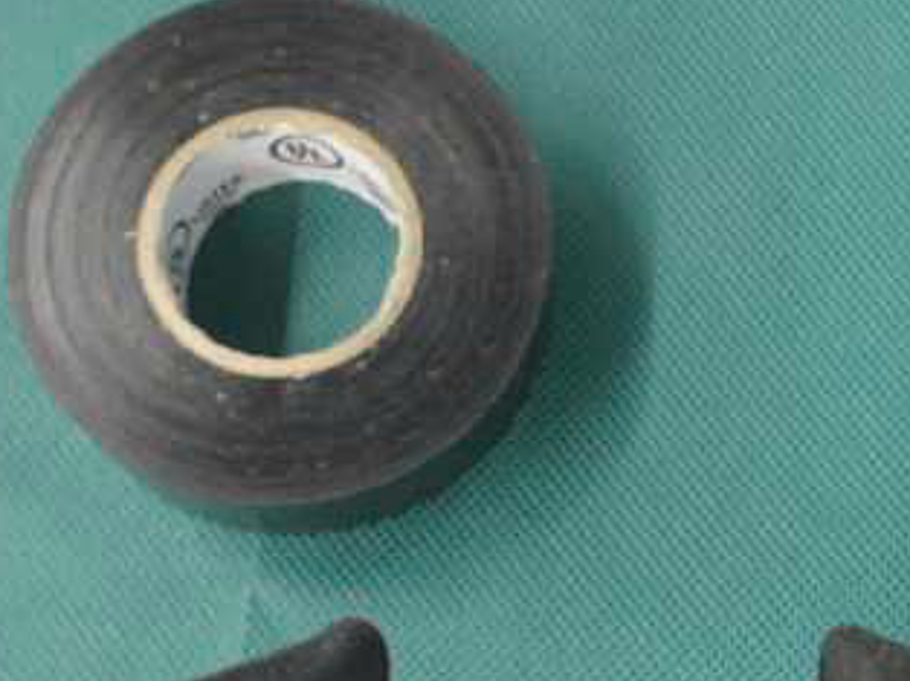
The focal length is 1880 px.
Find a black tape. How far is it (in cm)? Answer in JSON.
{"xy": [331, 441], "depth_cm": 23.7}
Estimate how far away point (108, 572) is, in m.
0.253
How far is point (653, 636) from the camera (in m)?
0.254
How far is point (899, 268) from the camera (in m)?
0.263
